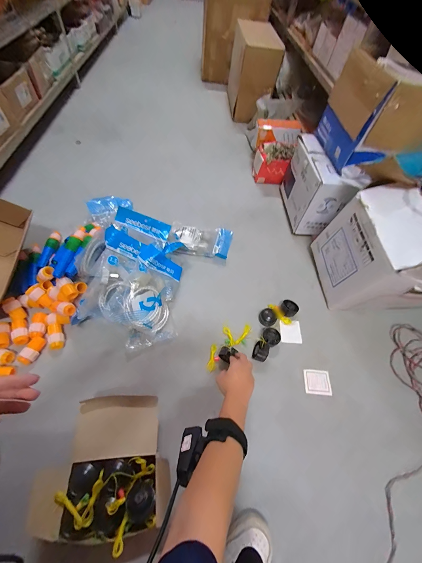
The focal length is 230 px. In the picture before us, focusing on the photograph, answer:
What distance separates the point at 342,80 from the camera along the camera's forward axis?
66.7 cm

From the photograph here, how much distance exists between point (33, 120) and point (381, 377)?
5.198ft

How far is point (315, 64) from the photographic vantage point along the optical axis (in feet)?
2.98

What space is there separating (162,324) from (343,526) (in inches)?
22.42

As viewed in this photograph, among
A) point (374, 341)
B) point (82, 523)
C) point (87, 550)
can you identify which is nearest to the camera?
point (82, 523)

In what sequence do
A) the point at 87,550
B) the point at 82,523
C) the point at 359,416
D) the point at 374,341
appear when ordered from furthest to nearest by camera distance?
1. the point at 374,341
2. the point at 359,416
3. the point at 87,550
4. the point at 82,523

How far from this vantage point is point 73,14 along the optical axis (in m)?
1.29

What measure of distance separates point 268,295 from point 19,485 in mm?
714

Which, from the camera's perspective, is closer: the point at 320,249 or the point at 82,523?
the point at 82,523

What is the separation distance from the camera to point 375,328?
70.9 cm

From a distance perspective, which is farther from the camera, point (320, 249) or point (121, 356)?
point (320, 249)

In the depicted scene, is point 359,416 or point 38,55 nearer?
point 359,416

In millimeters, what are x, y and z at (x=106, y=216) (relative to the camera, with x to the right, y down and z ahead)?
(-363, -224, 807)

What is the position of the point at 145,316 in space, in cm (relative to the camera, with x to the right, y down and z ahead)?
(-17.2, 9.2, 61.6)

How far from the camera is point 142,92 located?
3.459 feet

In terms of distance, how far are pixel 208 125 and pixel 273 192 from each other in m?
0.55

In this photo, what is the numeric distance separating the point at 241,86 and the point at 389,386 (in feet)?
4.58

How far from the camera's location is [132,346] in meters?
0.60

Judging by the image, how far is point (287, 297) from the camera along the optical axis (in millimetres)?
750

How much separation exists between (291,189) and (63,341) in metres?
0.90

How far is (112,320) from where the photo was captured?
581 mm

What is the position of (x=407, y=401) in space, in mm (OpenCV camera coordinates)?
(499, 306, 592)

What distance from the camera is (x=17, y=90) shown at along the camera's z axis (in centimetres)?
88.6
